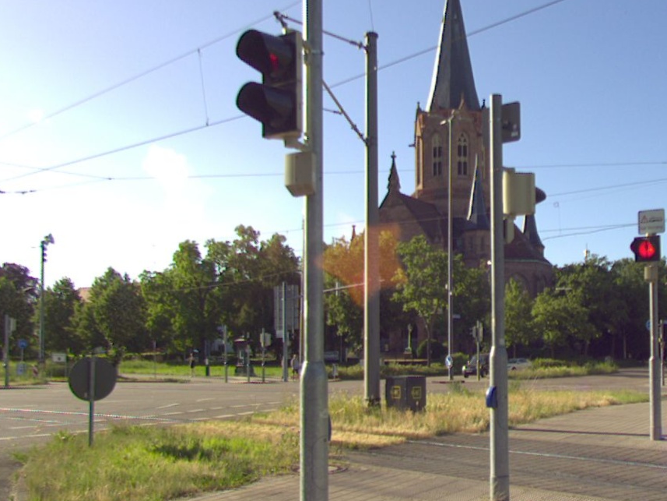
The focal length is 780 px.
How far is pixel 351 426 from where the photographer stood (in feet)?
44.7

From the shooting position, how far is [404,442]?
11494 millimetres

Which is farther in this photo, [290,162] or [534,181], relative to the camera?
[534,181]

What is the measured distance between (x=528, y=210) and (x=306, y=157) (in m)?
3.12

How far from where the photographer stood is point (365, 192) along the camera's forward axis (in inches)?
588

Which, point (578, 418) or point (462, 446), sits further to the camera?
point (578, 418)

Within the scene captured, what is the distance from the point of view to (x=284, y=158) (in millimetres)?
4487

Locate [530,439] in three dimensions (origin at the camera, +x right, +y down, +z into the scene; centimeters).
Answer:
(297, 275, 1124)

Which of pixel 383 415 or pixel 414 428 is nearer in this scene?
pixel 414 428

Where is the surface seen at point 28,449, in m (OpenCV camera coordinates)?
(-4.38, 2.86, 12.07)

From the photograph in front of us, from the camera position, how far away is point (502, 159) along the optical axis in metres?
6.86

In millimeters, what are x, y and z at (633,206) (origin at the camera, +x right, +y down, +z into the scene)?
(4463, -660, 11078)

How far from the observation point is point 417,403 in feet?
45.9

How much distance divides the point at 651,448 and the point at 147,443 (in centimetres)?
684

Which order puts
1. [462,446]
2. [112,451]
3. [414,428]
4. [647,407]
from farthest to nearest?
[647,407], [414,428], [462,446], [112,451]

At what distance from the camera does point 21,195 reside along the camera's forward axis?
23.9 meters

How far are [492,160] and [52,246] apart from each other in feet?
247

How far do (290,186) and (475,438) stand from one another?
8319mm

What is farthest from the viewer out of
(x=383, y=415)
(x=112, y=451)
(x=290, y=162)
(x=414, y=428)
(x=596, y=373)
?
(x=596, y=373)

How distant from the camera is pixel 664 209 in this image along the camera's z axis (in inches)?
428

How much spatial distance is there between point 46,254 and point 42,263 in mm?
903

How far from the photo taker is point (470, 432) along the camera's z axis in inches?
487

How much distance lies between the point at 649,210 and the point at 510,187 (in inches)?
199
